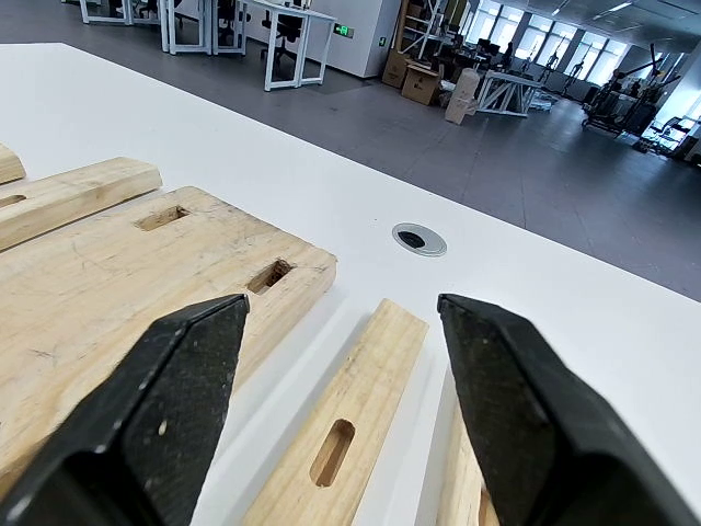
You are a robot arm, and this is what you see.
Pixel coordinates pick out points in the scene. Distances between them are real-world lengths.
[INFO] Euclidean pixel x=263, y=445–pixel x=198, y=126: 0.403m
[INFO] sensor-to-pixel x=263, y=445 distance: 0.156m
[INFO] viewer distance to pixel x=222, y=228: 0.228m
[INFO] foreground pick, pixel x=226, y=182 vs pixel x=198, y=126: pixel x=226, y=182
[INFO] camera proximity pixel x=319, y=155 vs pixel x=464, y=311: pixel x=464, y=311
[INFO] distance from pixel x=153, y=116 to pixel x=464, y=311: 0.468m
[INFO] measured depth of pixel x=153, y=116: 0.407m
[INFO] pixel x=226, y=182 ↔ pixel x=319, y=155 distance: 0.153m
